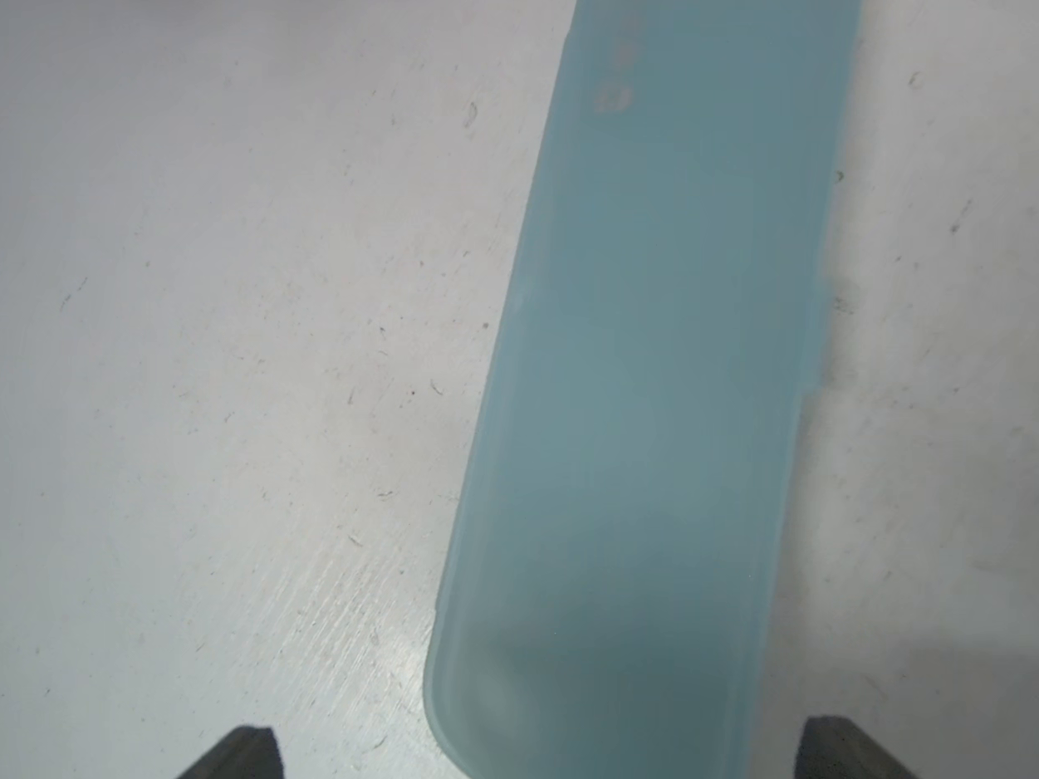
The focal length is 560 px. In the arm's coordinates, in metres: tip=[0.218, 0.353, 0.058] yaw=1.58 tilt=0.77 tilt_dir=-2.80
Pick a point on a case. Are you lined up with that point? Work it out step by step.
Case: pixel (657, 388)
Spot straight below the gripper: (567, 695)
Error right in the image ≈ 0.025 m
Error up in the image ≈ 0.069 m
Image right, in the arm's axes = (cos(yaw), sin(yaw)) = (cos(1.58), sin(1.58)) = (-0.009, 1.000)
Image up, in the arm's axes = (-sin(yaw), cos(yaw)) = (-1.000, -0.009)
Move = error right × image right + error up × image up = 0.025 × (-0.009, 1.000) + 0.069 × (-1.000, -0.009) = (-0.069, 0.024) m
Goal = tip + move = (0.218, 0.353) + (-0.069, 0.024) = (0.149, 0.377) m
Distance to move = √((-0.069)² + 0.024²) = 0.073 m
Lined up (within 0.02 m)? 0.073 ≥ 0.02, so no
